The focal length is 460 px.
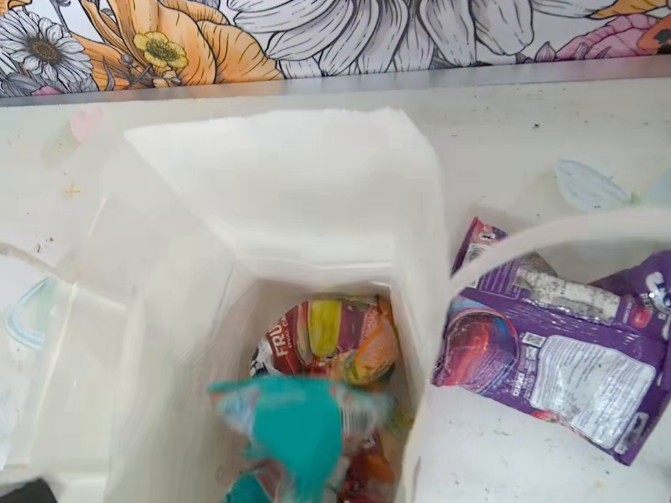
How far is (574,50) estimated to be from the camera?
0.49 metres

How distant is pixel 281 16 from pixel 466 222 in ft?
0.84

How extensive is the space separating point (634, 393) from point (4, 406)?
0.56 meters

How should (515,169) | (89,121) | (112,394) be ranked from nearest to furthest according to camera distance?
(112,394) < (515,169) < (89,121)

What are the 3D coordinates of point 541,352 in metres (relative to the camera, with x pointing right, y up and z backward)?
(0.138, -0.069, -0.371)

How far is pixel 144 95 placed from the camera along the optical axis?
575 millimetres

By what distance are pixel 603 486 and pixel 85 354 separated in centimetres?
35.7

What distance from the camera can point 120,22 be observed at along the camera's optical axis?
0.48 metres

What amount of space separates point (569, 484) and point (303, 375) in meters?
0.20

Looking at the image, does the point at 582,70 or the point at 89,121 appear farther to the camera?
the point at 89,121

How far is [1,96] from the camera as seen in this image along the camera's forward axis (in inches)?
24.95

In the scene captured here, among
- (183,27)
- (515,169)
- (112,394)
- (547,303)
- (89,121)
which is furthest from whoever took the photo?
(89,121)

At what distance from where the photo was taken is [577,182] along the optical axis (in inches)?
17.43

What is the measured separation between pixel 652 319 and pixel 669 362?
27 mm

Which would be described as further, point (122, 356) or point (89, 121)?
point (89, 121)

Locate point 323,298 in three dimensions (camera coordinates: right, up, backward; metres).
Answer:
(-0.013, -0.037, -0.374)

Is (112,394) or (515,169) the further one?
(515,169)

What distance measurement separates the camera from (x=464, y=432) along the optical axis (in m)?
0.39

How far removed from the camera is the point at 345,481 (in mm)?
343

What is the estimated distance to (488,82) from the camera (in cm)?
49.7

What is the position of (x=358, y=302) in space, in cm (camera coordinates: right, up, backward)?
(1.3, -3.7, -36.1)

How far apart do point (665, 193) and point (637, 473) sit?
0.20 meters

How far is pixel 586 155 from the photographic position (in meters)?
0.45
